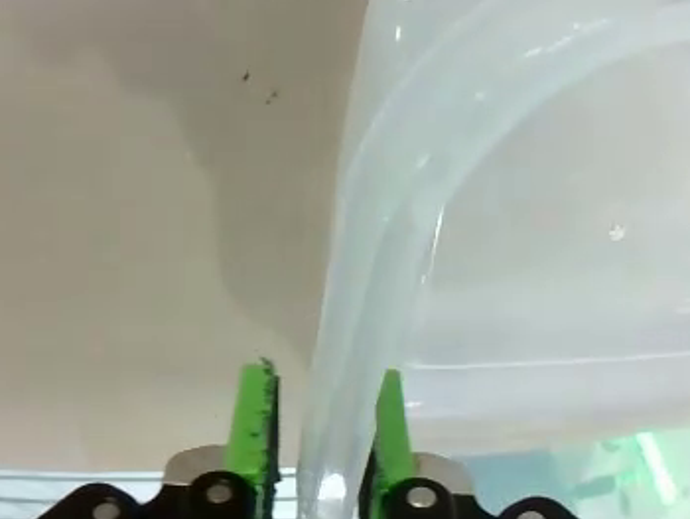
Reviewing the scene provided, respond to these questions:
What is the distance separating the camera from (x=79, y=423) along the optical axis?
0.231 m

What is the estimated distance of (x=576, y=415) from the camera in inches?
10.16

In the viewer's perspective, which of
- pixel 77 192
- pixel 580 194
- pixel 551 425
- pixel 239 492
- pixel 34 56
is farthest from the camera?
pixel 551 425

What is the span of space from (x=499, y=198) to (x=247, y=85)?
0.256 ft

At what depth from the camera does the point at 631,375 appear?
0.847ft

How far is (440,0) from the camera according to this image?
16.1cm

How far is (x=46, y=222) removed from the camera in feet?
0.595

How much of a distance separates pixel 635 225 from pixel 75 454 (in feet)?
0.683

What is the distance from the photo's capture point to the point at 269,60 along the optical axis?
16.5 cm

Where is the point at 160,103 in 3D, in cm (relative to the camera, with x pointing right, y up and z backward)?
(-4.5, 3.8, -16.7)

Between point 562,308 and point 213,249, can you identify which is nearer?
point 213,249

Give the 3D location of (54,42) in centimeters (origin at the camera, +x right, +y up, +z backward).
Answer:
(-6.7, 5.1, -15.2)

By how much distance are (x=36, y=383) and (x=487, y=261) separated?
0.490 feet

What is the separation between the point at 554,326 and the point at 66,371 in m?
0.163

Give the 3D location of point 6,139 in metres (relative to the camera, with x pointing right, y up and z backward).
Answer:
(-0.085, 0.030, -0.165)

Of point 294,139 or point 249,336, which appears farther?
point 249,336

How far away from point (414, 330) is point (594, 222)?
2.59 inches

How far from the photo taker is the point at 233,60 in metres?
0.164

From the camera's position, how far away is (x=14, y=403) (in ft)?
0.724

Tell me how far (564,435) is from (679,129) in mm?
125

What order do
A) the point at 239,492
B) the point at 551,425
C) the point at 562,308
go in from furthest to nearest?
the point at 551,425 > the point at 562,308 > the point at 239,492

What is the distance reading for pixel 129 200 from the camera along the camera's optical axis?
18.2cm
